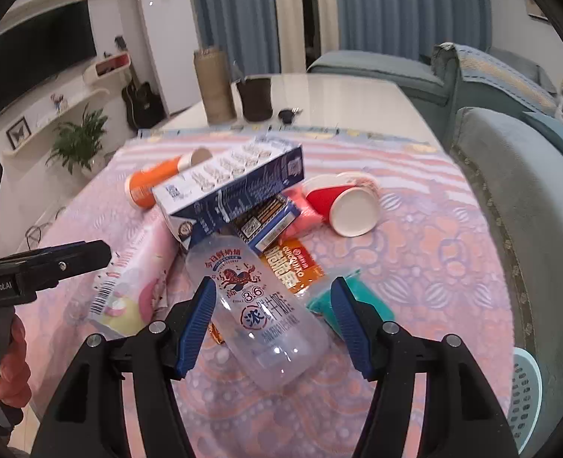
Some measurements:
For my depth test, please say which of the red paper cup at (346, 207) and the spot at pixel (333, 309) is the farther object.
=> My answer is the red paper cup at (346, 207).
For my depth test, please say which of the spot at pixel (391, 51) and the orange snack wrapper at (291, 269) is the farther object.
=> My answer is the spot at pixel (391, 51).
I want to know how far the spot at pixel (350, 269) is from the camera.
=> It's about 19.7 centimeters away.
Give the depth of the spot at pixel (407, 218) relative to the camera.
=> Approximately 22.5 centimeters.
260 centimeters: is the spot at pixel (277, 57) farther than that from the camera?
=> No
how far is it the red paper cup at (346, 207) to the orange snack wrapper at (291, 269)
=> The distance is about 7.5 centimeters.
